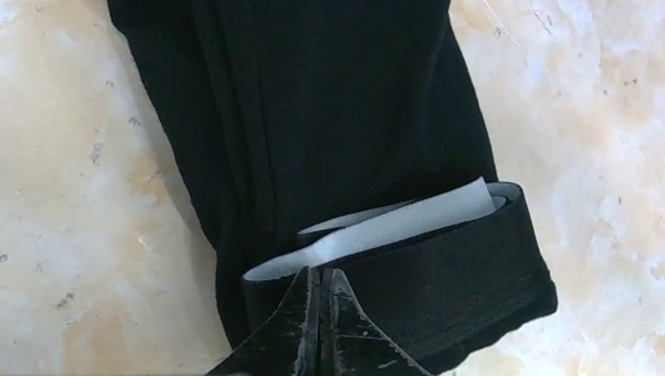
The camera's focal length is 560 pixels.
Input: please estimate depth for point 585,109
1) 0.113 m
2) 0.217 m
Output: 2)
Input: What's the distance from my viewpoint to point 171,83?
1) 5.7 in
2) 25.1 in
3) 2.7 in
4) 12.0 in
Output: 1)
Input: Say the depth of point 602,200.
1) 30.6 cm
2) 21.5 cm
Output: 2)
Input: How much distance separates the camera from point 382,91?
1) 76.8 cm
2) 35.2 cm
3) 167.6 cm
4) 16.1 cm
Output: 4)
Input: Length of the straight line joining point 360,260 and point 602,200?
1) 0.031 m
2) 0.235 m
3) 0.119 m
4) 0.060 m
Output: 3)
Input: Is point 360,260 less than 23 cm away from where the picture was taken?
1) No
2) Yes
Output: 2)
